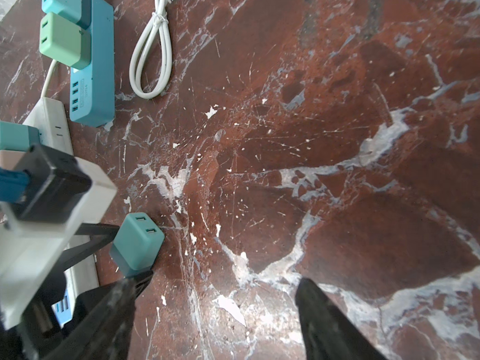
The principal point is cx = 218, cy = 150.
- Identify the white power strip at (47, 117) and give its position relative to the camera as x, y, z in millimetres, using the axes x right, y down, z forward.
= -238, -53, 335
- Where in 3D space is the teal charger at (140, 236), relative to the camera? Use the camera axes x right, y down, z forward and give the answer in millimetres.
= -67, 70, 215
